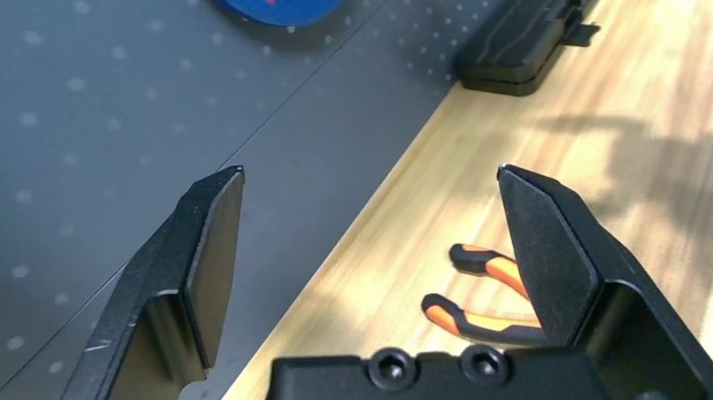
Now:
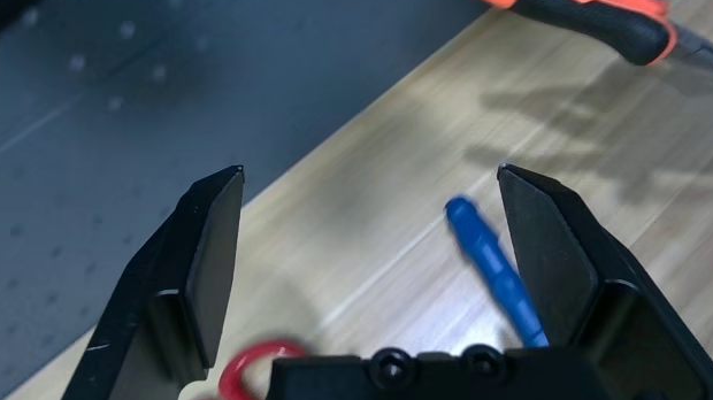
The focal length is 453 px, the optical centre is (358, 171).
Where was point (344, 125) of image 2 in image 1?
[259, 341]
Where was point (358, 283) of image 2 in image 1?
out of view
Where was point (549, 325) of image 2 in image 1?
on the gripper
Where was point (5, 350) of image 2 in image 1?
out of view
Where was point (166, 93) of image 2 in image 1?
[57, 377]
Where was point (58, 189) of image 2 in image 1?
out of view
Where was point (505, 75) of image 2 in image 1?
[398, 256]
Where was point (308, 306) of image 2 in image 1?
out of view
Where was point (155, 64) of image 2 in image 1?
[42, 354]
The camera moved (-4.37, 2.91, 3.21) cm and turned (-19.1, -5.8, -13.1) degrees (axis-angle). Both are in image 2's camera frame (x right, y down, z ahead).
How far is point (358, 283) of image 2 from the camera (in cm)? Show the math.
Match in image 1: out of view, so can't triangulate
Estimated depth: about 27.5 cm
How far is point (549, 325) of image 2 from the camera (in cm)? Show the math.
Match in image 1: it moves with the camera, so can't triangulate
Estimated depth: about 9.9 cm
